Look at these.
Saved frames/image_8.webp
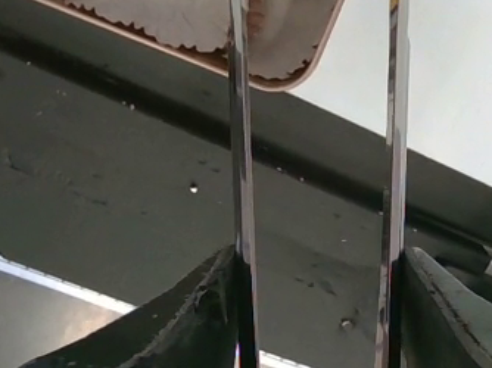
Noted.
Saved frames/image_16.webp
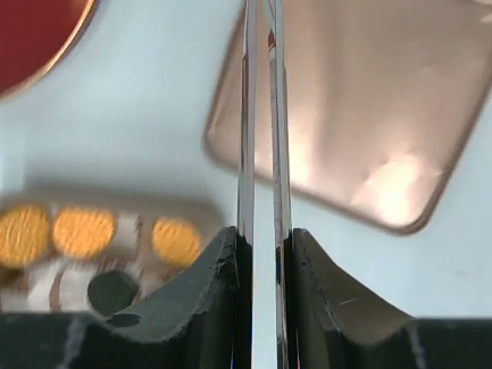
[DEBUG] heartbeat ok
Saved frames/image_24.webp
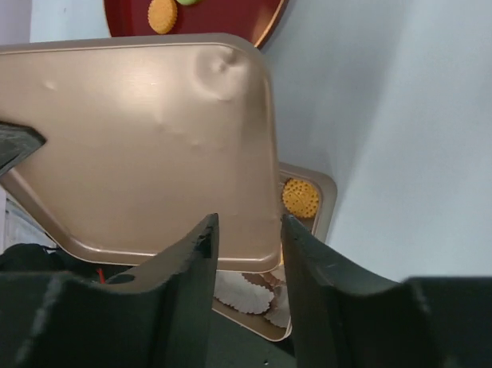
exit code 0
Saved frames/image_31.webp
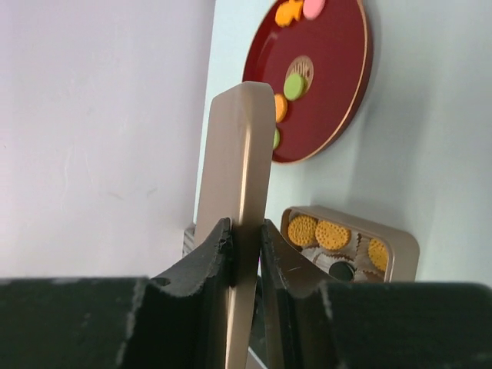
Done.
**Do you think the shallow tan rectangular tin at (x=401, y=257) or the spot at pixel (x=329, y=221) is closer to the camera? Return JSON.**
{"answer": "shallow tan rectangular tin at (x=401, y=257)"}

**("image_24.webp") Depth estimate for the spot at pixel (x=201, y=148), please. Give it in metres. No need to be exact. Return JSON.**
{"answer_m": 0.18}

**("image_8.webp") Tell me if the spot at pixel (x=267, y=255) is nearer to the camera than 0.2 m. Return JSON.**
{"answer": false}

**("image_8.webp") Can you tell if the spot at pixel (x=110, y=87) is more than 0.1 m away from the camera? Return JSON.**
{"answer": true}

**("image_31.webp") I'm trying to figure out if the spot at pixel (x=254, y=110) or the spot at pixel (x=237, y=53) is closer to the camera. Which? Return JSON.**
{"answer": "spot at pixel (x=254, y=110)"}

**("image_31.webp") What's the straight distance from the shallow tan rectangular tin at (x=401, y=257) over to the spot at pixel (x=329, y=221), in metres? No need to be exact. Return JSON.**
{"answer_m": 0.10}

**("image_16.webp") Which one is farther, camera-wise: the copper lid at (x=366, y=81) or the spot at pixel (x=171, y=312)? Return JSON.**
{"answer": "copper lid at (x=366, y=81)"}

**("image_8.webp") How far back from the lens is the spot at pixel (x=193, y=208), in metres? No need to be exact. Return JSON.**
{"answer_m": 0.34}

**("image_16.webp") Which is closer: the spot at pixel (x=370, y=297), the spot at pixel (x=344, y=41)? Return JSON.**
{"answer": "spot at pixel (x=370, y=297)"}

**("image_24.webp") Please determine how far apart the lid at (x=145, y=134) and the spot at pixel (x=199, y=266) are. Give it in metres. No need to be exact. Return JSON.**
{"answer_m": 0.11}

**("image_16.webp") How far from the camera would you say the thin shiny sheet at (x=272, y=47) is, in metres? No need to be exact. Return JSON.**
{"answer_m": 0.34}

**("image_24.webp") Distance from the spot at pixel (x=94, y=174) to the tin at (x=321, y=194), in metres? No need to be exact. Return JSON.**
{"answer_m": 0.19}

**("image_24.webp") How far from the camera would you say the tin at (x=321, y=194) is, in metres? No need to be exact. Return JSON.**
{"answer_m": 0.29}

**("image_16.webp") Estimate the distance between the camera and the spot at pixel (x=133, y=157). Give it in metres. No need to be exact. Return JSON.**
{"answer_m": 0.37}

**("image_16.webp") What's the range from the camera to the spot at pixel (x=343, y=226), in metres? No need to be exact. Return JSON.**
{"answer_m": 0.35}

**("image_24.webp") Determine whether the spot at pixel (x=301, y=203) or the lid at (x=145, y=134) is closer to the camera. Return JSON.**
{"answer": "lid at (x=145, y=134)"}

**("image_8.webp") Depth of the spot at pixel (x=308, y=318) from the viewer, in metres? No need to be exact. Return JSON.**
{"answer_m": 0.36}

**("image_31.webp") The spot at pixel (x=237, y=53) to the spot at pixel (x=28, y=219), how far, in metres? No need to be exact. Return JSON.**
{"answer_m": 0.64}

